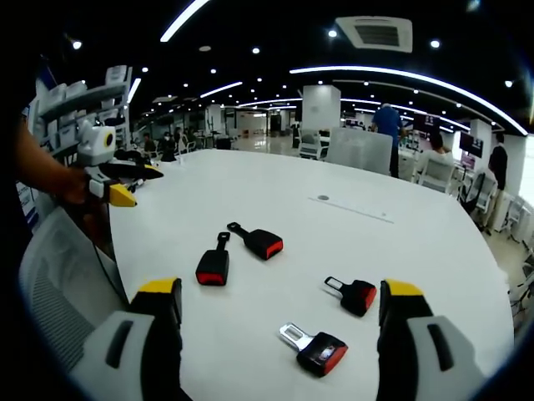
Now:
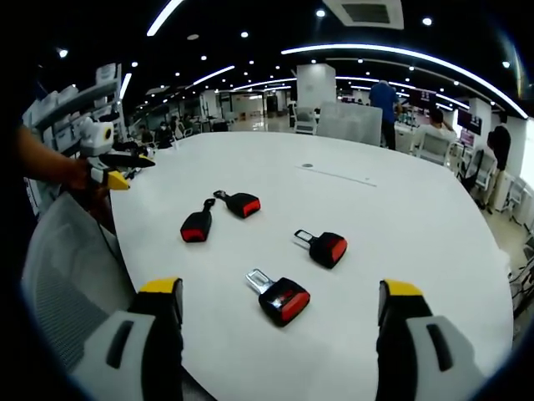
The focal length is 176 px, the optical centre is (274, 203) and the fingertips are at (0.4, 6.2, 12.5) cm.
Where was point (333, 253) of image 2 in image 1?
[366, 303]
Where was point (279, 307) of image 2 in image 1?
[321, 363]
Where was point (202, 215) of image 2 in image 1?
[219, 254]
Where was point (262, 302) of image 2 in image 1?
[300, 358]
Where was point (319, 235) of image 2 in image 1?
[349, 282]
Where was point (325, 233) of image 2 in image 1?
[356, 281]
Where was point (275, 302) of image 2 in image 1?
[317, 359]
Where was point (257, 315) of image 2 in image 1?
[293, 368]
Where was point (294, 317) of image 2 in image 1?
[332, 369]
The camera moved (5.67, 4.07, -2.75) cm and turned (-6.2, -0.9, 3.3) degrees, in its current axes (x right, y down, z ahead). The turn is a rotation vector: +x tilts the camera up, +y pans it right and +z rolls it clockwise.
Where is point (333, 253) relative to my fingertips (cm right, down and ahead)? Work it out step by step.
In image 1: (366, 303)
Lens distortion: too large to triangulate
Estimated depth ≈ 23.3 cm
Right of the camera ≈ 8.4 cm
Down from the camera ≈ 7.1 cm
From the fingertips = (right, down, depth) − fingertips = (8.4, 7.1, 23.3) − (0.4, 6.2, 12.5) = (8.0, 0.9, 10.8) cm
Would closing now pinch that exact spot? no
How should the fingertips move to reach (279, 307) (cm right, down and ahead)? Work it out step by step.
In image 1: (321, 363)
Lens distortion: too large to triangulate
Estimated depth ≈ 16.9 cm
Right of the camera ≈ 0.6 cm
Down from the camera ≈ 11.4 cm
From the fingertips = (right, down, depth) − fingertips = (0.6, 11.4, 16.9) − (0.4, 6.2, 12.5) = (0.2, 5.2, 4.4) cm
Would closing now pinch that exact spot? no
